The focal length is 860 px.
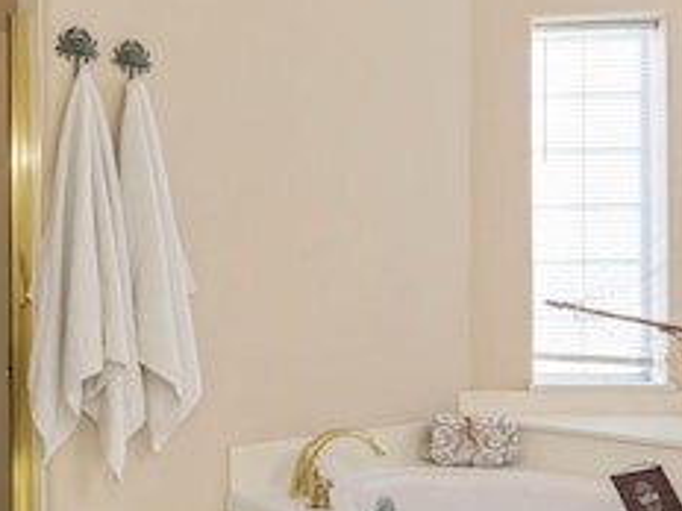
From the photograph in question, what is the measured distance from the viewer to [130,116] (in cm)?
226

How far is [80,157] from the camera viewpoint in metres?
2.13

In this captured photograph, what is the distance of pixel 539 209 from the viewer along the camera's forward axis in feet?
11.9

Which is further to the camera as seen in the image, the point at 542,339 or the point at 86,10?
the point at 542,339

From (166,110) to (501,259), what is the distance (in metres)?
1.65

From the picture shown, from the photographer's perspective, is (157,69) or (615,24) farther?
(615,24)

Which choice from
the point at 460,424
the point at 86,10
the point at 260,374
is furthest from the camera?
the point at 460,424

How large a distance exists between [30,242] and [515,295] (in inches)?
79.7

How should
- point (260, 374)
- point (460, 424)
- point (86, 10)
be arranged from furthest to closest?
point (460, 424), point (260, 374), point (86, 10)

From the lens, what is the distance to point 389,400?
10.2 feet

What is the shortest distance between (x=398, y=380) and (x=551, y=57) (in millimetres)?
1490

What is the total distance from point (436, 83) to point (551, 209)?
0.72 meters

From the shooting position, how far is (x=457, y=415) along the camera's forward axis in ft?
10.8

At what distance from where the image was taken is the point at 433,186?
10.9 ft

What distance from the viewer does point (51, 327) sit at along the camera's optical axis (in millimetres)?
2092

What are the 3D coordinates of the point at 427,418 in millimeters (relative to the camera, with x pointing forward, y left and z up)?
(3264, -305, -612)

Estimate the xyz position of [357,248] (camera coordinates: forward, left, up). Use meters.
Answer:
(3.00, -0.04, 0.02)

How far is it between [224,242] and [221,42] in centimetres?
59

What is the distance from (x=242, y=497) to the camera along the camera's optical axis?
250cm

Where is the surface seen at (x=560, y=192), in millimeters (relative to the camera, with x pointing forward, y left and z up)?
(3646, -848, 243)

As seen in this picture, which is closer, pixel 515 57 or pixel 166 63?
pixel 166 63

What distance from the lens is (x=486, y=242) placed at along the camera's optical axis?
11.6 feet

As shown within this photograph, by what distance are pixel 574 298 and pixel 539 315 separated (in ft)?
0.52
